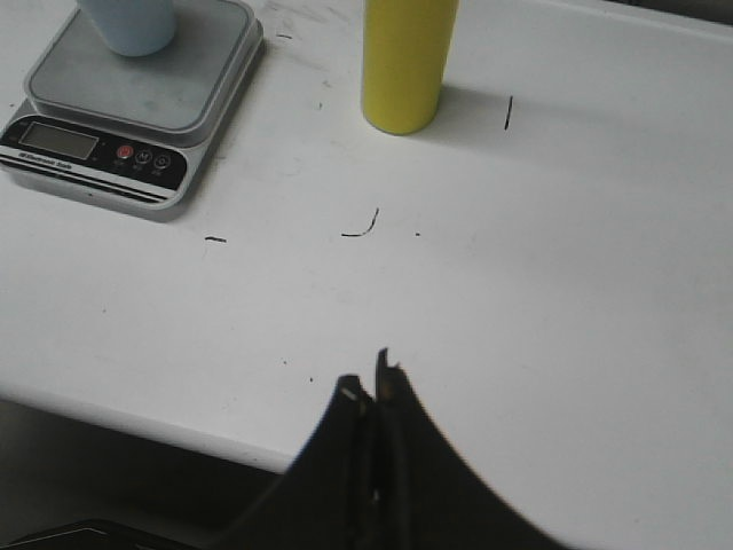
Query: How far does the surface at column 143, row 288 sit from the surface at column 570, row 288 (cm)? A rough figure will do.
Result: approx 30 cm
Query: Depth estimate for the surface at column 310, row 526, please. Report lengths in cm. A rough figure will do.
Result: It's about 7 cm away.
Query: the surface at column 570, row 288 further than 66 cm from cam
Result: No.
